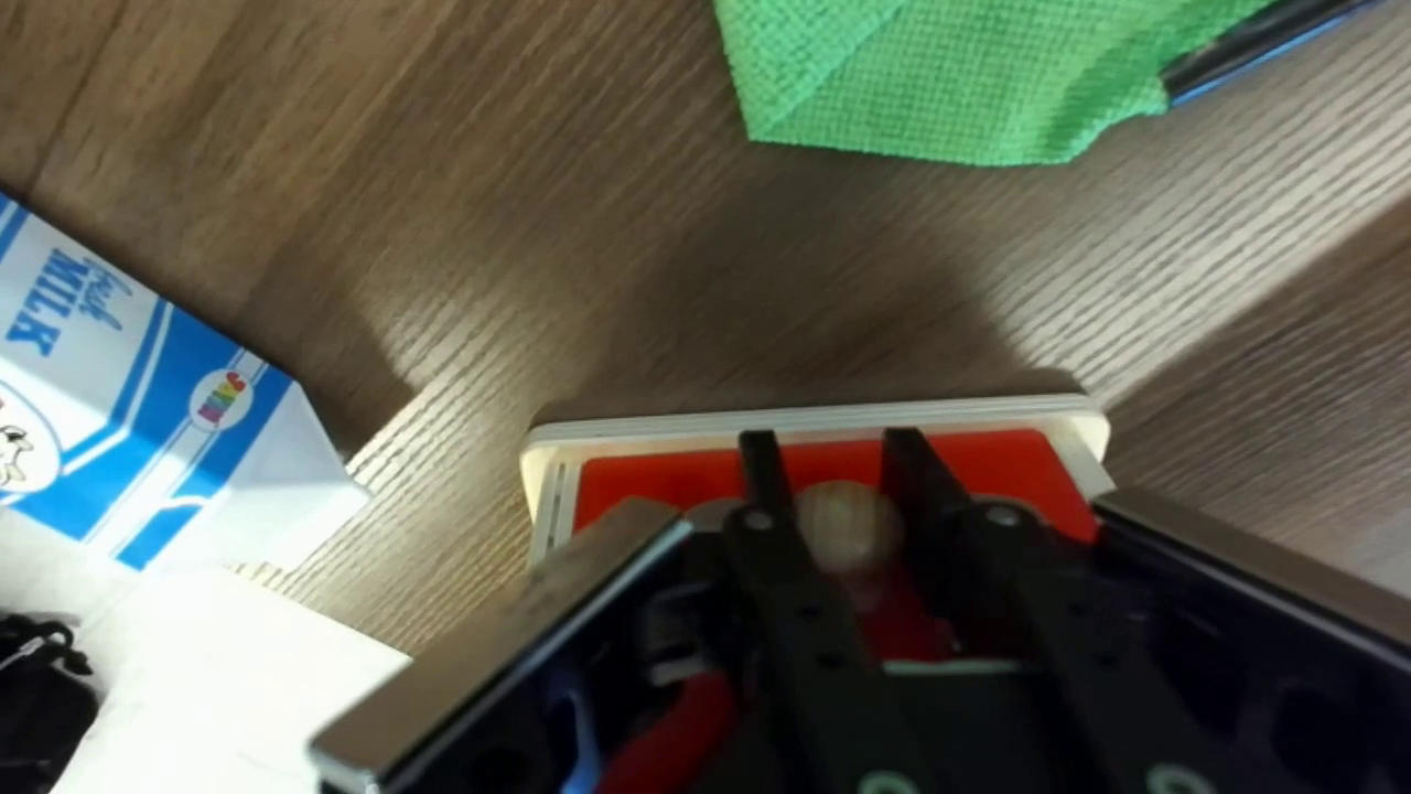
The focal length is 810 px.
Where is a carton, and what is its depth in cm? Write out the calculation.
Position in the image: (167, 409)
Endpoints: (63, 536), (200, 321)
Apparent size = √((200 − 63)² + (536 − 321)²) = 255 px
Physical size ≈ 5.4 cm
Distance = focal length × physical size / apparent size = 810 × 5.4 / 255 = 17.2 cm
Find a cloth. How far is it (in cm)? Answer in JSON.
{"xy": [949, 99], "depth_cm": 16.2}
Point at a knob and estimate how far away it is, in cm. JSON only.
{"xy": [847, 528], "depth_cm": 15.2}
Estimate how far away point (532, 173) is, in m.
0.18
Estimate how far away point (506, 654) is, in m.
0.10
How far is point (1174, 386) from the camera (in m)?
0.21
